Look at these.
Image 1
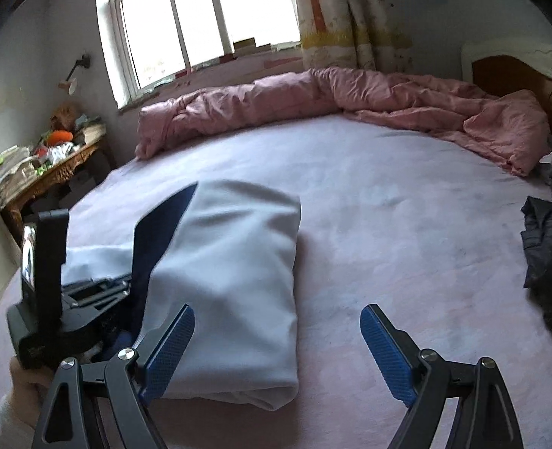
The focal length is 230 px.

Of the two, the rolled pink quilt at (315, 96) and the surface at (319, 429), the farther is the rolled pink quilt at (315, 96).
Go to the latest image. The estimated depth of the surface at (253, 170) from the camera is 49.1 cm.
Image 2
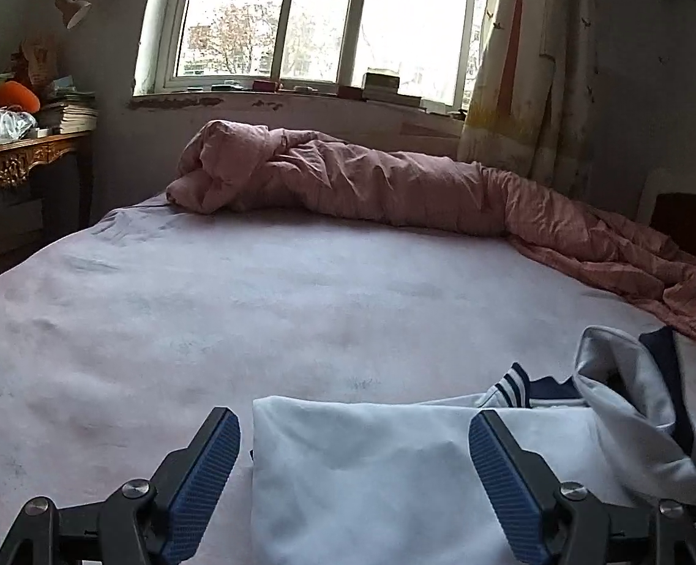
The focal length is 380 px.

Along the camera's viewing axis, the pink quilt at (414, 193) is 100.2 cm out.
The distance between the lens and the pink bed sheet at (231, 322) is 45.4 cm.
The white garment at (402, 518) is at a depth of 18.4 cm.
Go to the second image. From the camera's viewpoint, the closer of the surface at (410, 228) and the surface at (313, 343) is the surface at (313, 343).
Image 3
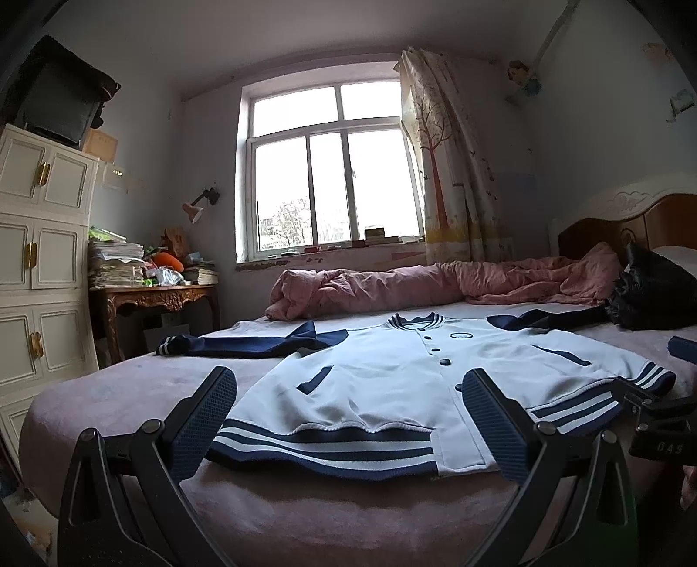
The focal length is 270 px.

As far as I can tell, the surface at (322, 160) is 180.7 cm from the camera.
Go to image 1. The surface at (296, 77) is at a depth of 86.4 cm.
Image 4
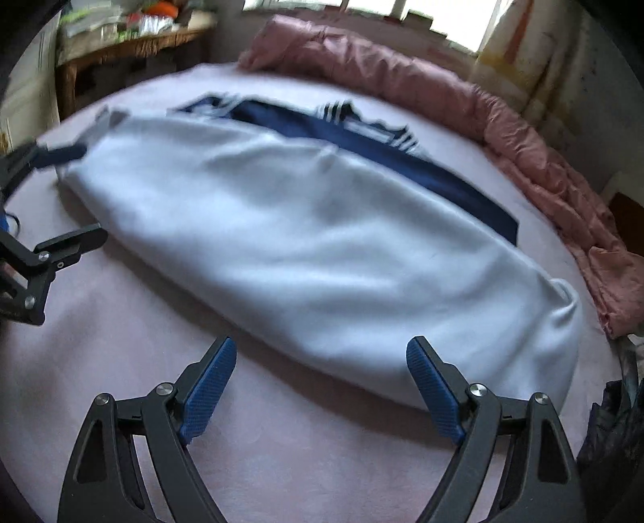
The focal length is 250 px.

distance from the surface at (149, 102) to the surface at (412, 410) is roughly 69.1 cm
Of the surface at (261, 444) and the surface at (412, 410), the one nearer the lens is the surface at (261, 444).
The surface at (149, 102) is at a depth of 36.4 cm.
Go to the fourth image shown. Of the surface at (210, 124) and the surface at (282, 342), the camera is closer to the surface at (282, 342).
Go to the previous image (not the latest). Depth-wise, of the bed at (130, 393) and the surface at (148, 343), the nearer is the bed at (130, 393).
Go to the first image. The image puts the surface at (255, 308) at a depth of 13.9 cm.
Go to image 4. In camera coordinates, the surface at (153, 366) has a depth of 10.4 cm.
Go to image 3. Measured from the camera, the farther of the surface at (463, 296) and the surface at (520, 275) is the surface at (463, 296).
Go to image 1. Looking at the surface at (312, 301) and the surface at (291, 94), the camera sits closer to the surface at (312, 301).
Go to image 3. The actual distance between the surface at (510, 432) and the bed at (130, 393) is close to 49.6 cm.
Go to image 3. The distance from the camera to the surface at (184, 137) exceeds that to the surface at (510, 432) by 162.5 cm.
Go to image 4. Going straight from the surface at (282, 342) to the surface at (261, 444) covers 5.6 cm.
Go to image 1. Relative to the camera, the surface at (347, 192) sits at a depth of 35.3 cm.
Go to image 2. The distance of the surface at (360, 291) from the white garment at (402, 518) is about 42.4 cm.
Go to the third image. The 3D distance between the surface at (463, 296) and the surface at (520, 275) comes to 32.8 cm.
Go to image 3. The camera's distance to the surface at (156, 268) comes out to 122.2 cm.
